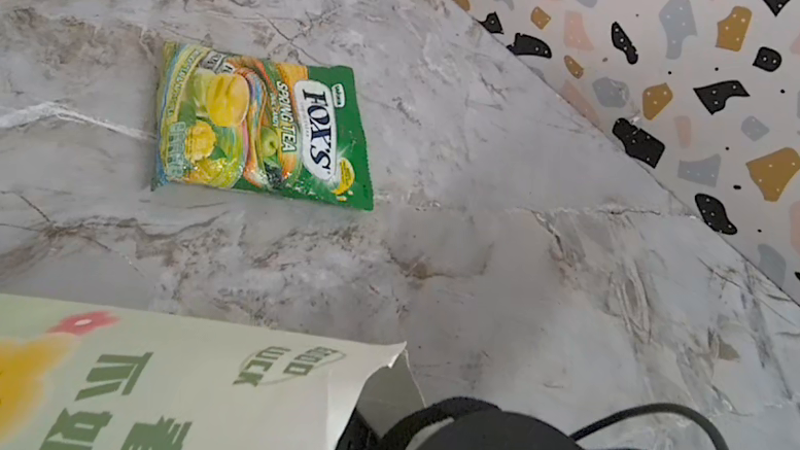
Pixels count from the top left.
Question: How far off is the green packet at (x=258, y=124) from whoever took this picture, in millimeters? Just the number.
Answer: 508

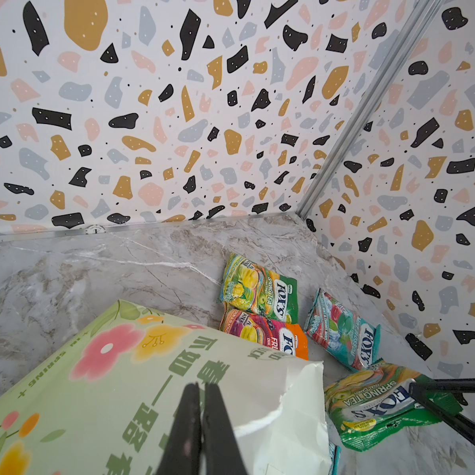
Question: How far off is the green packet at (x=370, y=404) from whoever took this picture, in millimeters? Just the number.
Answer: 323

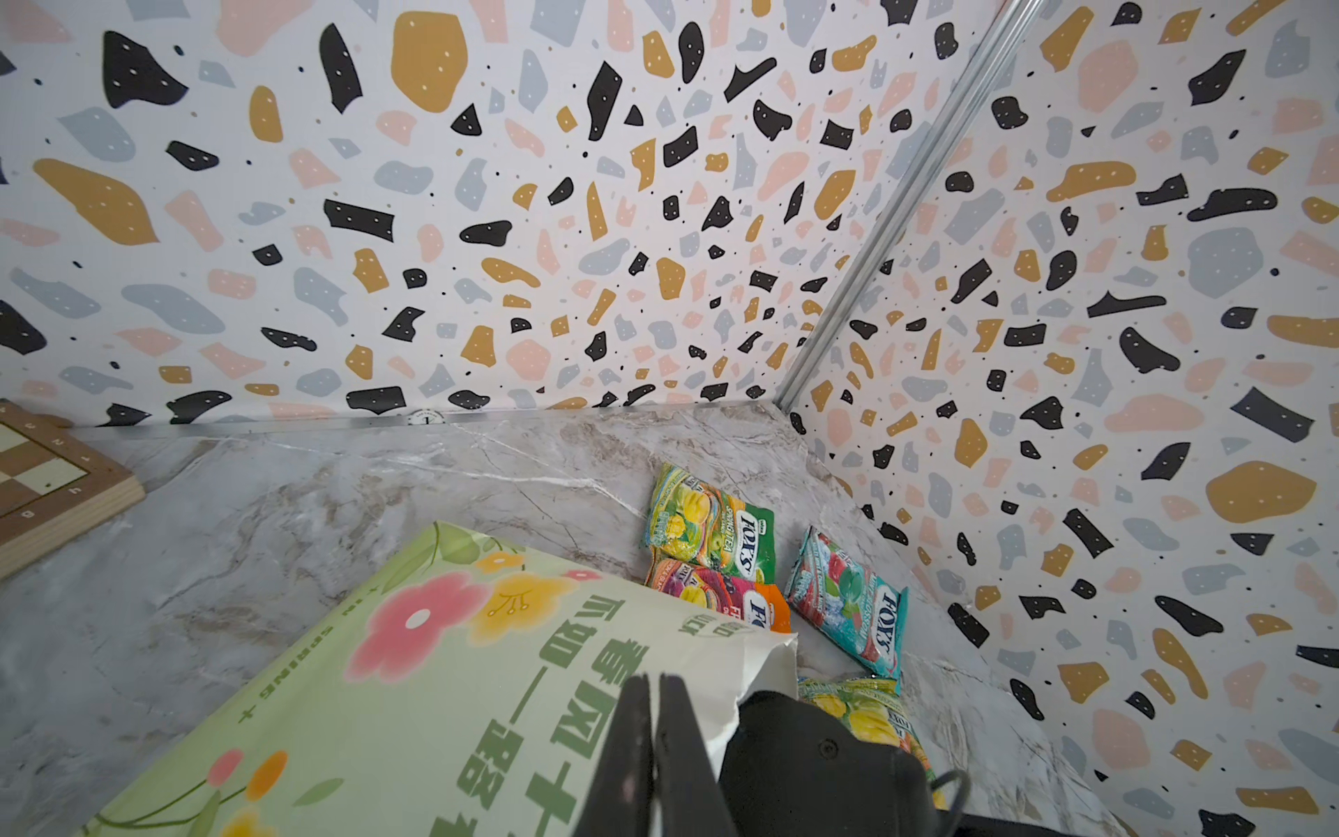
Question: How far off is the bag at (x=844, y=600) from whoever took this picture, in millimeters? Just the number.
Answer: 535

